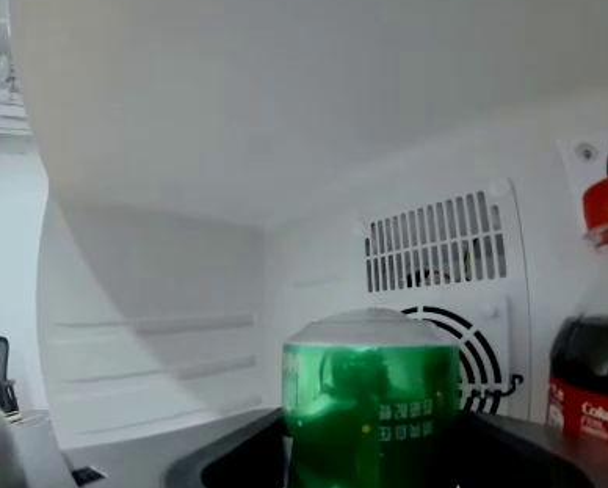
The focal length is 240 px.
**Question:** Can you tell how far pixel [256, 112] is from the camera? Reply in plain English.
**Answer:** Pixel [256, 112] sits 11.7 centimeters from the camera.

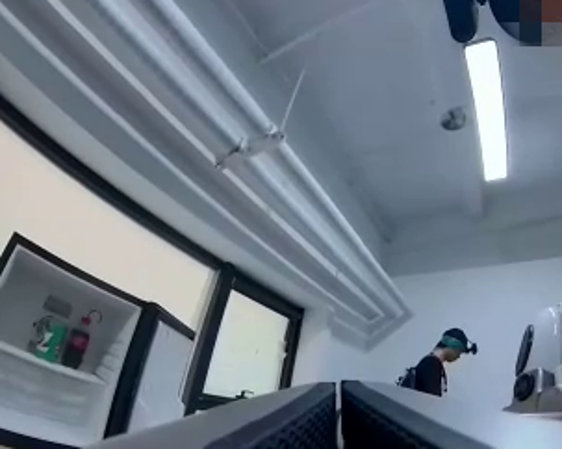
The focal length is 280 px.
**Question:** Can you tell how far pixel [345, 232] is from the camera? Reply in plain English.
**Answer:** Pixel [345, 232] sits 166.1 centimeters from the camera.

